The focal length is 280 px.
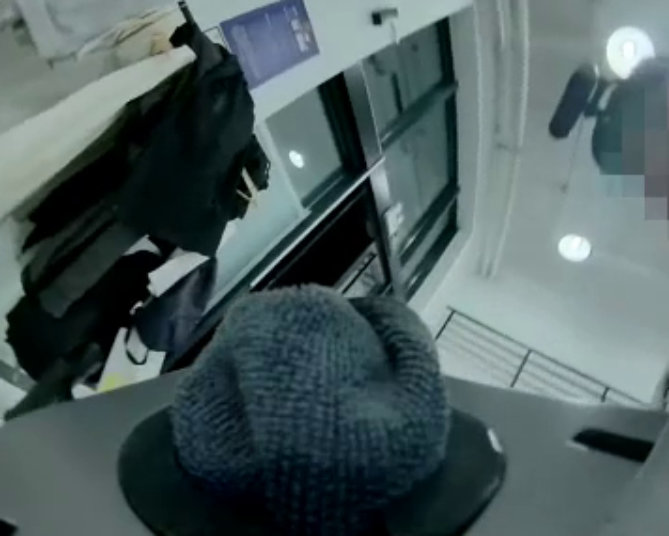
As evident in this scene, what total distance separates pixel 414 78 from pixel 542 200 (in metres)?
2.720

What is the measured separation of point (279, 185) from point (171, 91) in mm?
1211

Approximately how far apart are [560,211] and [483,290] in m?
1.977

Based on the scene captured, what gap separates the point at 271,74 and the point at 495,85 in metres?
3.167

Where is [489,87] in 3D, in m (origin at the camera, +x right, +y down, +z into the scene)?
(1.937, -2.075, 2.803)

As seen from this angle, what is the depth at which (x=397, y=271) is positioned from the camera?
3.435 meters

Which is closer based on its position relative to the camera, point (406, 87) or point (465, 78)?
point (406, 87)

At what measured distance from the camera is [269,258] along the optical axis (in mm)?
1846

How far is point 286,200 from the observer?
183.7 cm

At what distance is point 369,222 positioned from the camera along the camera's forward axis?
2.661m

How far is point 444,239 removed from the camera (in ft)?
15.221

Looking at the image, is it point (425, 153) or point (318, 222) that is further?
point (425, 153)

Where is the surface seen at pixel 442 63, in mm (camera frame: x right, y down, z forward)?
(1354, -2353, 2747)

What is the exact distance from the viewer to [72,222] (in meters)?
0.513

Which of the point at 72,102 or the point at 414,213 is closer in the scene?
the point at 72,102

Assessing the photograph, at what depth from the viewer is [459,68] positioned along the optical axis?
8.814 ft

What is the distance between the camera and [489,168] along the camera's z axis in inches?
147.53

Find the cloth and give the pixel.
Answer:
(307, 397)
